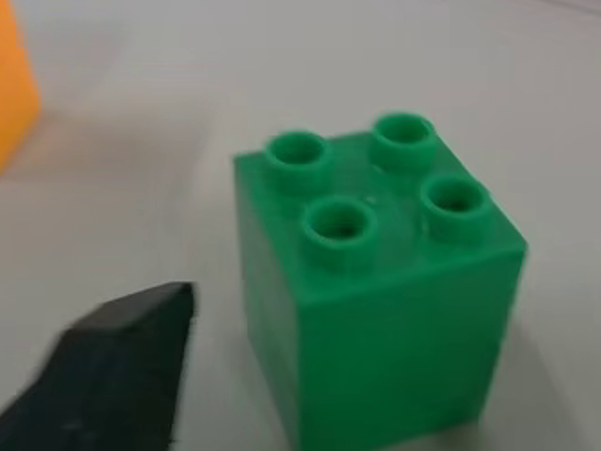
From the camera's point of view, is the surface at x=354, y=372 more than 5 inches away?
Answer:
No.
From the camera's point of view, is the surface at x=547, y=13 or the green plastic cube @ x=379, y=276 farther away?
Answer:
Looking at the green plastic cube @ x=379, y=276 and the surface at x=547, y=13, the one further back is the surface at x=547, y=13.
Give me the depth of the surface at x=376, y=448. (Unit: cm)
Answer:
The surface at x=376, y=448 lies at roughly 11.0 centimetres from the camera.
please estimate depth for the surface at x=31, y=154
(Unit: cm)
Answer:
From the viewpoint of this photo, the surface at x=31, y=154 is 17.3 centimetres away.
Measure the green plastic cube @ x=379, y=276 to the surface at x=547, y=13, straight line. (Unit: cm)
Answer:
As the crow flies, the green plastic cube @ x=379, y=276 to the surface at x=547, y=13 is 17.4 centimetres.
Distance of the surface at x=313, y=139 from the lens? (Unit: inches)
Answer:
From the viewpoint of this photo, the surface at x=313, y=139 is 4.2 inches away.
